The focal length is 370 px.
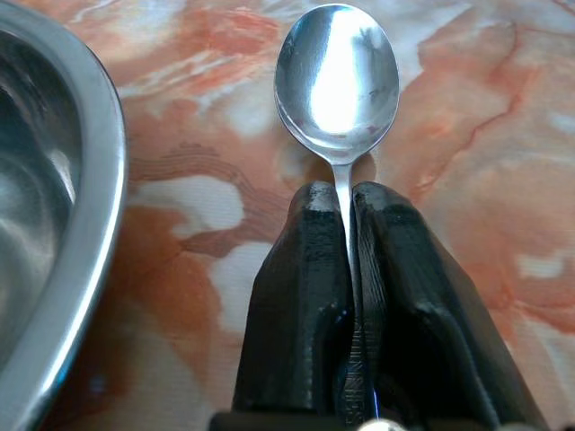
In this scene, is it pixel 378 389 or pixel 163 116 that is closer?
pixel 378 389

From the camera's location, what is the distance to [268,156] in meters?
0.126

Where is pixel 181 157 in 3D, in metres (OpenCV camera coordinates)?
(-0.037, -0.019, 0.127)

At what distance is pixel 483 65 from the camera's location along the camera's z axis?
0.553 feet

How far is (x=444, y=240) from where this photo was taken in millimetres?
106

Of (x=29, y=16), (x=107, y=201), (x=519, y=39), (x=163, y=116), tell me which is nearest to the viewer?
(x=107, y=201)

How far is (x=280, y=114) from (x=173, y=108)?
0.165 ft

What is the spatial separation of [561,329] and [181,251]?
102mm

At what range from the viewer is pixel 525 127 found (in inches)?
5.56

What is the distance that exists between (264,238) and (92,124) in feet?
0.174

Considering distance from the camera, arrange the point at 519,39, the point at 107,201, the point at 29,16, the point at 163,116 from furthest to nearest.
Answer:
the point at 519,39
the point at 163,116
the point at 29,16
the point at 107,201

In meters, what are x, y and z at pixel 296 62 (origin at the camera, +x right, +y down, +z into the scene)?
(0.003, -0.047, 0.115)

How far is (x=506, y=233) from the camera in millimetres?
109

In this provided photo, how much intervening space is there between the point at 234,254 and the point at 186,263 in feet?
0.044

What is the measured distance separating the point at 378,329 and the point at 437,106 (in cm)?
11.3

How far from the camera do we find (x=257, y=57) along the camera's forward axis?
0.172 metres

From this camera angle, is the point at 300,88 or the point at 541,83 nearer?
the point at 300,88

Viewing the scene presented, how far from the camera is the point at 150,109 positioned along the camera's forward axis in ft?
0.472

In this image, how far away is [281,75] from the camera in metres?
0.115

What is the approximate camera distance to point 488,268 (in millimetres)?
101

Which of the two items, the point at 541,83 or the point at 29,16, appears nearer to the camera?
the point at 29,16

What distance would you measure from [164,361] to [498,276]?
0.091 metres

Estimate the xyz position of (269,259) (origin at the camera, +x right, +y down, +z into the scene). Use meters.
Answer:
(-0.003, 0.009, 0.067)
